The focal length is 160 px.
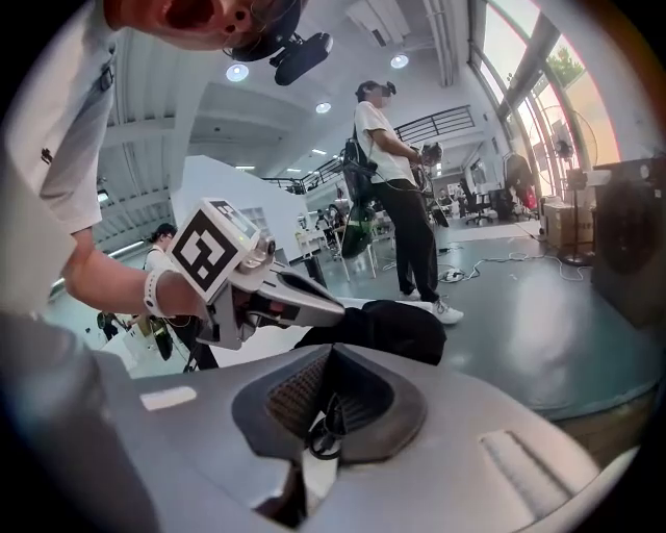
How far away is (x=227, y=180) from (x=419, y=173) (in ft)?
14.407

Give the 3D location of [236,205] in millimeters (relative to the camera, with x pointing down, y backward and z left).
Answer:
(-1586, -3611, 2499)

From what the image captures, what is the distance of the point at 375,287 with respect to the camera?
5.377 ft

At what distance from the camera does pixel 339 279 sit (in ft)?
7.324

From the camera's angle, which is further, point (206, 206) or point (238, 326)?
point (238, 326)

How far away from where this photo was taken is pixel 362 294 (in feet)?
5.238

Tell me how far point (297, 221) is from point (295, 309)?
18.181ft

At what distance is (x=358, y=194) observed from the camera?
36.62 inches

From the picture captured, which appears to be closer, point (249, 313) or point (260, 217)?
point (249, 313)

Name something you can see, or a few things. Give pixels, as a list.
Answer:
- bag [401,327]
- thin black cord [321,429]

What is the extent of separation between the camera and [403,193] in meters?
0.754

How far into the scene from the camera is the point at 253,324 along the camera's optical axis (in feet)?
0.560

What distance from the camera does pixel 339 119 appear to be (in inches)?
207.42

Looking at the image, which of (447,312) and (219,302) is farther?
(447,312)

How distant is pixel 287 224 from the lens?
4.959 metres

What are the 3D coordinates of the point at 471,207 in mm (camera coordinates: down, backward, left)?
(-1478, -3071, -3539)

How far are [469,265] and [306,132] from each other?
25.995 ft

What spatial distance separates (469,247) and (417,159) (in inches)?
70.51
